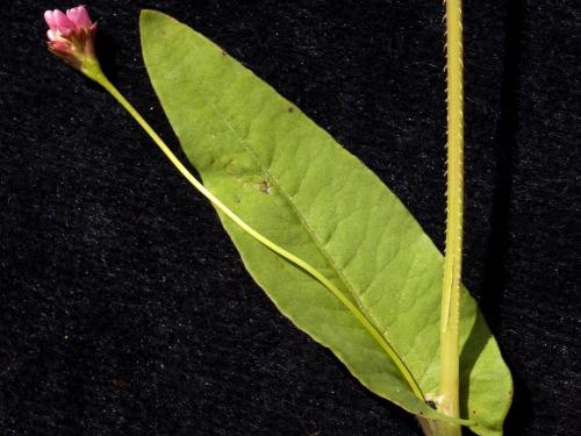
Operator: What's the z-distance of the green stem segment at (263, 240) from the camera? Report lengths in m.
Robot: Approx. 0.181 metres
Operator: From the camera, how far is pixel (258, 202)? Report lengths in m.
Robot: Approx. 0.184 metres
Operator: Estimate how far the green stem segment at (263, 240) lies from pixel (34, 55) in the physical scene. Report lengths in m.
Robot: Approx. 0.050 metres
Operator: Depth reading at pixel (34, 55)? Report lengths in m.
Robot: Approx. 0.206 metres
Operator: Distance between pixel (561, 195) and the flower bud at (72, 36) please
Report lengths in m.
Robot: Approx. 0.073 metres
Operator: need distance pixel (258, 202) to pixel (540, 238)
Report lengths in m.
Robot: Approx. 0.044 metres
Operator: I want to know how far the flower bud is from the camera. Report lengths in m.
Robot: Approx. 0.191 metres
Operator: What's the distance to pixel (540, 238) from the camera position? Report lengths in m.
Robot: Approx. 0.199 metres
